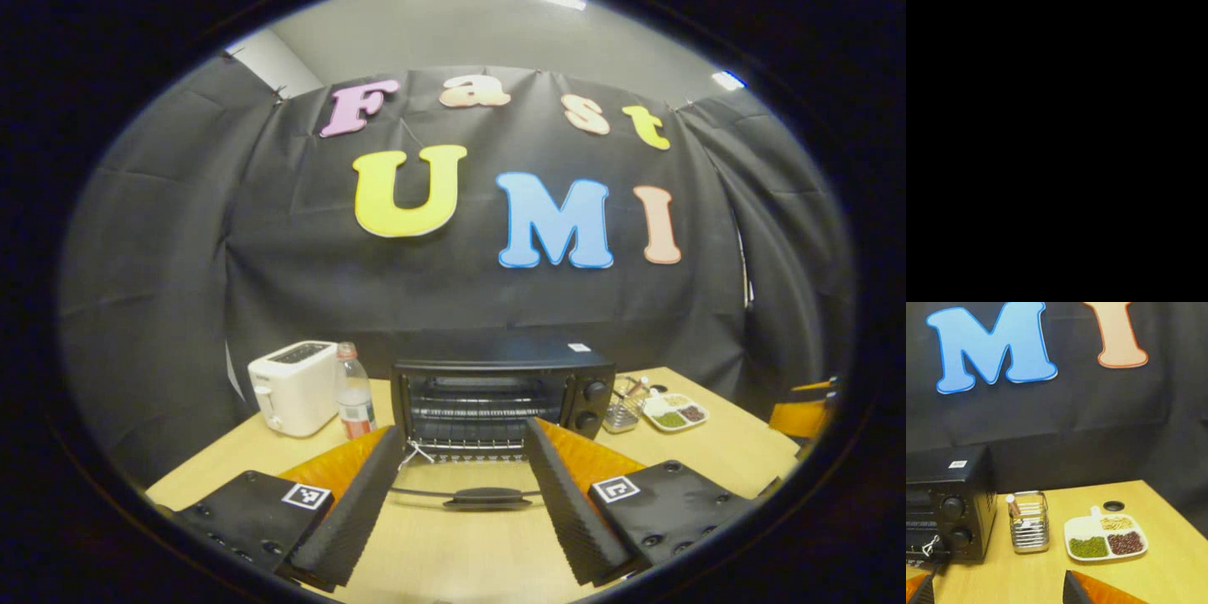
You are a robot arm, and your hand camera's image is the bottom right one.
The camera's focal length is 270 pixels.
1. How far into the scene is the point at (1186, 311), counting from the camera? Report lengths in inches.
Its depth is about 27.2 in.
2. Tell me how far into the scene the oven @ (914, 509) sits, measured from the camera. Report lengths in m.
That's 0.513 m.
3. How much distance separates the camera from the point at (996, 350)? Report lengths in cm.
Somewhere near 67.4 cm.
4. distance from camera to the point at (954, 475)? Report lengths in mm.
Estimated at 403 mm.
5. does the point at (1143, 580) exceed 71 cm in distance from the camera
No.
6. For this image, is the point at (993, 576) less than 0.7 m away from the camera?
Yes.
